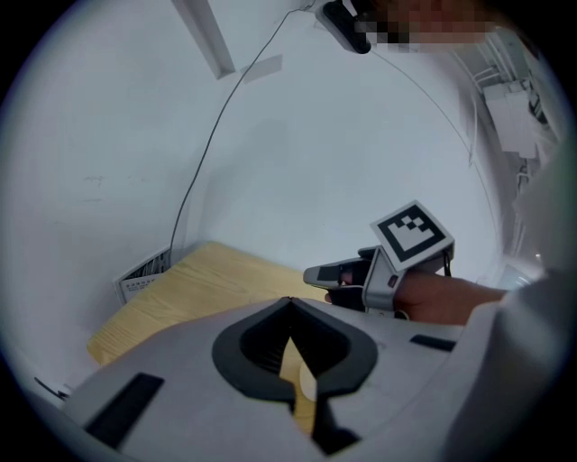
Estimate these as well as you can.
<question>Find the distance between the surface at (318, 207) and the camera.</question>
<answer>Approximately 620 mm.</answer>
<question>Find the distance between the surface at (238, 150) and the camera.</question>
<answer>Approximately 530 mm.</answer>
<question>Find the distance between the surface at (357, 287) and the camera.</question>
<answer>Approximately 143 mm.</answer>
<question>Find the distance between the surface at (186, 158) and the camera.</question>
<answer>Approximately 400 mm.</answer>
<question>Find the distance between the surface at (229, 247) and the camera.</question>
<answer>Approximately 633 mm.</answer>
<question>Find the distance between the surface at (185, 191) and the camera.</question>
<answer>Approximately 463 mm.</answer>
